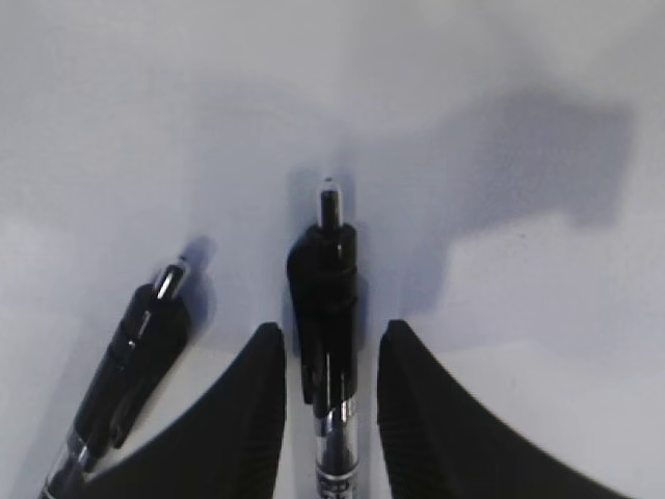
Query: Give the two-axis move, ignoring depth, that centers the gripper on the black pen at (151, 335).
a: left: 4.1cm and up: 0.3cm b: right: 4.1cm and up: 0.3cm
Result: a
